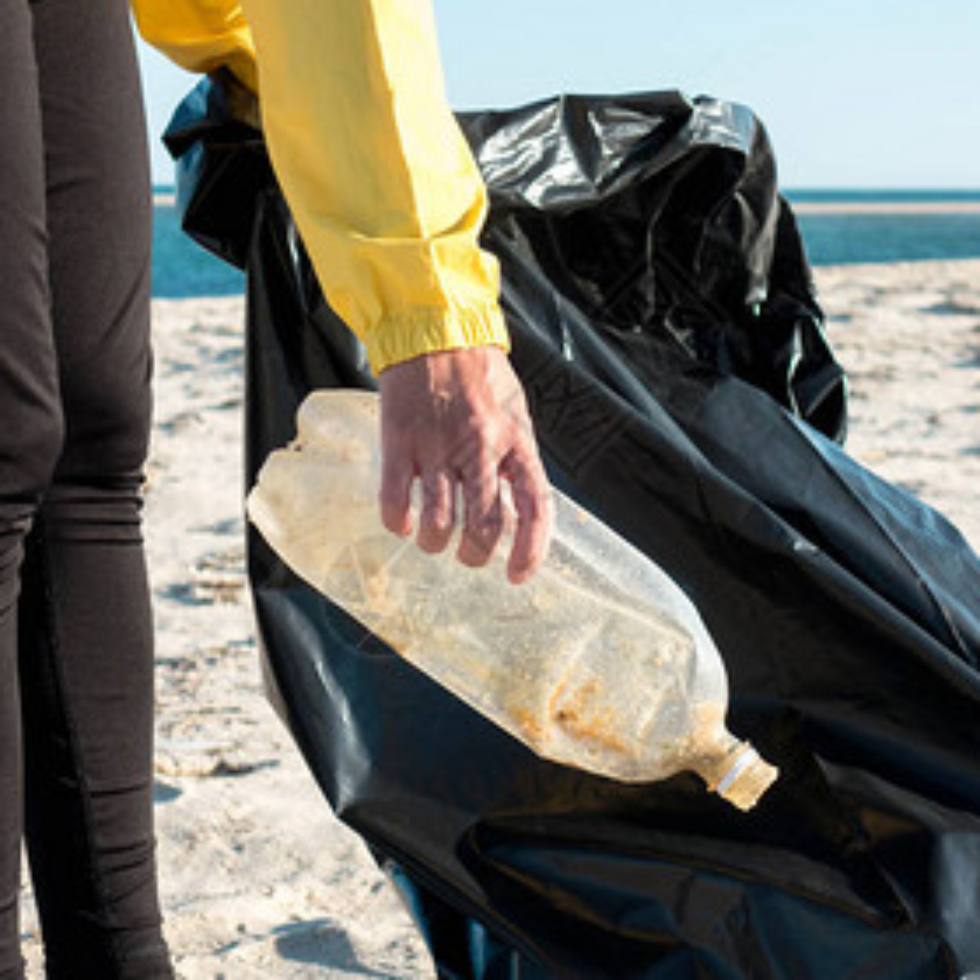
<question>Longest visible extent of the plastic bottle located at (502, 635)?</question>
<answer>That's around 33 cm.</answer>
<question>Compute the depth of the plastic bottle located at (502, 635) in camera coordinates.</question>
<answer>About 140 cm.</answer>
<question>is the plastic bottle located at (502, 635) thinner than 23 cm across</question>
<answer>Yes</answer>
